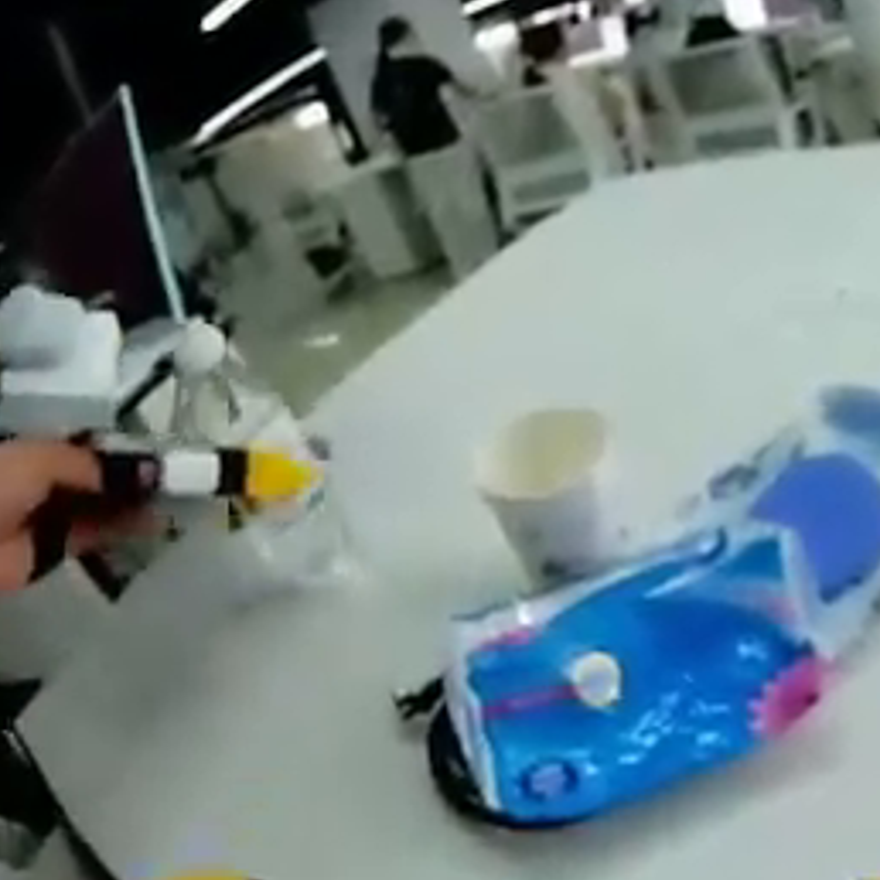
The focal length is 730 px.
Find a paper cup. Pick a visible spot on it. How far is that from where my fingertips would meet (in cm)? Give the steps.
Where the fingertips would meet: at (594, 843), depth ≈ 12.8 cm
Paper cup: at (574, 516), depth ≈ 29.8 cm
Ahead = object depth - fingertip depth = 29.8 - 12.8 = 17.0 cm
Right of the fingertips ≈ 0.5 cm
Down from the fingertips ≈ -6.8 cm
Straight-line distance = √(ahead² + right² + down²) = √(17.0² + 0.5² + (-6.8)²) = 18.3 cm
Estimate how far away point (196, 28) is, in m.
3.543
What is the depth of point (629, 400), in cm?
49.2
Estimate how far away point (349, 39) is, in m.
3.650
